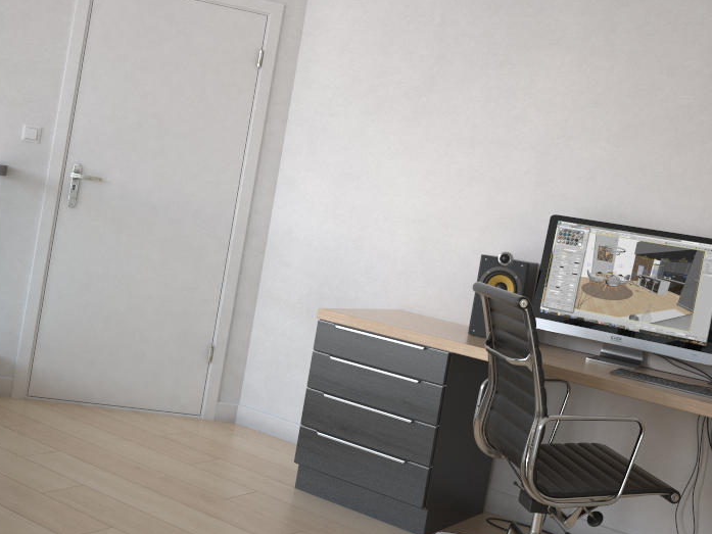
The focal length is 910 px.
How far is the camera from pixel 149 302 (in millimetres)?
4572

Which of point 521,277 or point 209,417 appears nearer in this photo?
point 521,277

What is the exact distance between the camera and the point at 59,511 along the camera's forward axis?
10.3 feet

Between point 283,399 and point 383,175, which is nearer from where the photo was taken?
point 383,175

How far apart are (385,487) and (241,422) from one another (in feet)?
4.51

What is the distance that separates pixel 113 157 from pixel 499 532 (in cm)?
252

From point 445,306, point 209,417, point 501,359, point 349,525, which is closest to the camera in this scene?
point 501,359

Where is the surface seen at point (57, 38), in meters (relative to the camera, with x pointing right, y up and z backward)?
(-1.43, 1.10, -4.39)

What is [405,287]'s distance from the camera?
4165 mm

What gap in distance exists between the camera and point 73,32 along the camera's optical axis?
173 inches

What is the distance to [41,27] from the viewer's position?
172 inches

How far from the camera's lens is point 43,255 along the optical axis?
446cm

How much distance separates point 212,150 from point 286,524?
2000 mm

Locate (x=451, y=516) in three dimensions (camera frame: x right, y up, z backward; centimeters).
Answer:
(37, -98, -358)

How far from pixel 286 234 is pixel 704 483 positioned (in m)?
2.27

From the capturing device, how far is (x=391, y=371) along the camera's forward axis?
11.4 ft

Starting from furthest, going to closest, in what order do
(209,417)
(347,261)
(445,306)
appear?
(209,417) > (347,261) > (445,306)

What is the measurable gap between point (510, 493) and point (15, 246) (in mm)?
2586

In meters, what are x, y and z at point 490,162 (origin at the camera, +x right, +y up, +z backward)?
(0.59, 0.46, -3.95)

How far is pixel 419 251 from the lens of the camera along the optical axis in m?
4.13

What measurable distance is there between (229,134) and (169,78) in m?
0.40

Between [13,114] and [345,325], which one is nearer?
[345,325]

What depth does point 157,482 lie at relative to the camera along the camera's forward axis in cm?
358
